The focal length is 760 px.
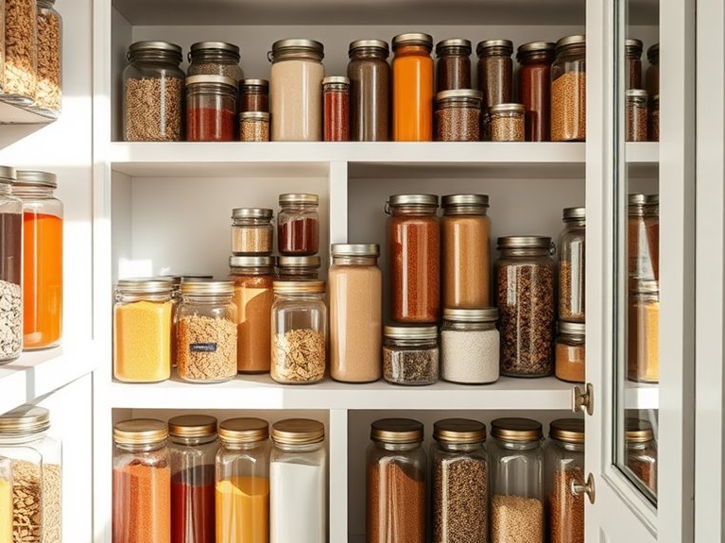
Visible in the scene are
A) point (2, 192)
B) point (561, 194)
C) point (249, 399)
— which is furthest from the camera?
point (561, 194)

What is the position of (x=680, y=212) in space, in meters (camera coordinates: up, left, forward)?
(0.06, -0.31, 0.75)

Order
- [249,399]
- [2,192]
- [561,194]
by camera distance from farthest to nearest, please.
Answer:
[561,194], [249,399], [2,192]

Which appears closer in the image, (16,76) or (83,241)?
(16,76)

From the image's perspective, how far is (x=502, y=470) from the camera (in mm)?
1368

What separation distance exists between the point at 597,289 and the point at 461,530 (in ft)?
1.63

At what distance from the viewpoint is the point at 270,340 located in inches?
55.2

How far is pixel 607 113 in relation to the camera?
3.55 ft

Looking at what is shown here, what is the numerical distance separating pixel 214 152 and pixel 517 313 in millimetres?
609

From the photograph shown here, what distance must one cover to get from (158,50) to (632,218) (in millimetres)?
848

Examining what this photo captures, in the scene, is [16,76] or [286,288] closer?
[16,76]

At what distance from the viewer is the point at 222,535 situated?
131 cm

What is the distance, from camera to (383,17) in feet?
4.94

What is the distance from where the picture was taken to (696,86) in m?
0.75

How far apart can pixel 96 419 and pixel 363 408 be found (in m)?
0.47

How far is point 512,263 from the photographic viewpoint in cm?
139

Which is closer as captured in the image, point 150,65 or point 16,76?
point 16,76

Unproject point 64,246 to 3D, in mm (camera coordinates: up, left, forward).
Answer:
(44, 519, 1305)

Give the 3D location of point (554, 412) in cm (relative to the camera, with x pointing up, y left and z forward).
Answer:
(-29, -40, 159)

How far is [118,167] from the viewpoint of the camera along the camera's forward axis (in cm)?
137

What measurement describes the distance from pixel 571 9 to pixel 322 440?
0.93m

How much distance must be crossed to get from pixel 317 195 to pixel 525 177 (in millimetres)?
427

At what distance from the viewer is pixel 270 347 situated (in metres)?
1.40
